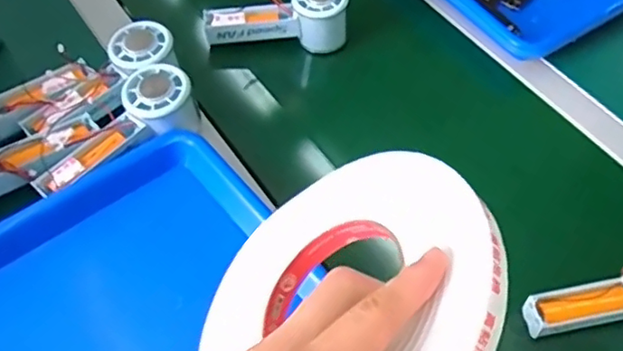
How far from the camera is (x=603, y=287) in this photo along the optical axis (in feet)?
1.502

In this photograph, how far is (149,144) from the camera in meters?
0.524

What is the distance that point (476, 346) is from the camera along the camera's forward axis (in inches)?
8.56

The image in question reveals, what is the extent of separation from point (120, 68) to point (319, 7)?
20.3 cm

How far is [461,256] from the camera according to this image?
0.239 m

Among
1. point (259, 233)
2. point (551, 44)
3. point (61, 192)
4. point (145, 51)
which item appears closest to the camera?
point (259, 233)

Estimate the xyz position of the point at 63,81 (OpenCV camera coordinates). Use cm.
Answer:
(-22.8, -8.7, 56.2)

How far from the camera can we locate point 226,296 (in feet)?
1.078

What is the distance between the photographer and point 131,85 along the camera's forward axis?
1.731 ft

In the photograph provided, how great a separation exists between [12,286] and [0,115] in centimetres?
14.7

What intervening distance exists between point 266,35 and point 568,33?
33.1 centimetres

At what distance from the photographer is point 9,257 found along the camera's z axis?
0.479 metres

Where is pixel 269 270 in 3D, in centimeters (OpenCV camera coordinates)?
(-2.1, 4.9, 31.5)

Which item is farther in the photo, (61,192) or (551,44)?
(551,44)

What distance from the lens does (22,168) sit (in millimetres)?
499

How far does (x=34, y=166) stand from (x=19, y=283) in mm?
94

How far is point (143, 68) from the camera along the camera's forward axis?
0.539 metres

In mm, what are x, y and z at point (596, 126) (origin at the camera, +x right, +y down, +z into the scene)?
(297, -51, 598)

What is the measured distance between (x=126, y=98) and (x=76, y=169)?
0.238 ft

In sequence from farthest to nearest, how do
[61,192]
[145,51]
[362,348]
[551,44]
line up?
[551,44] > [145,51] > [61,192] > [362,348]

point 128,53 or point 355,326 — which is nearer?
point 355,326

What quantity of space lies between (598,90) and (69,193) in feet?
1.843

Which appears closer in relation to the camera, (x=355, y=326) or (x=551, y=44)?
(x=355, y=326)
